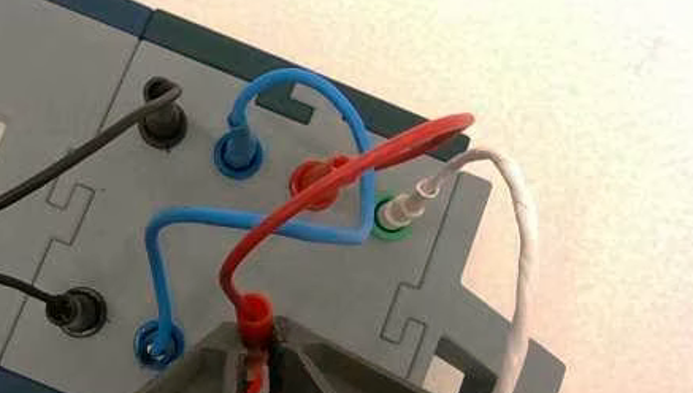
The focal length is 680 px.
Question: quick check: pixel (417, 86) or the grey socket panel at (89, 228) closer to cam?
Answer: The grey socket panel at (89, 228)

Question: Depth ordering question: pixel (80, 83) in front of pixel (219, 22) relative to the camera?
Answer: Yep

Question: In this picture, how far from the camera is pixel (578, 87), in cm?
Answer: About 32.8 centimetres

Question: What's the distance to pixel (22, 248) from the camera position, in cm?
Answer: About 17.5 centimetres

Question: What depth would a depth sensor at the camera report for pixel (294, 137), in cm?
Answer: About 19.8 centimetres

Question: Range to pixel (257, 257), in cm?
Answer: About 19.0 centimetres

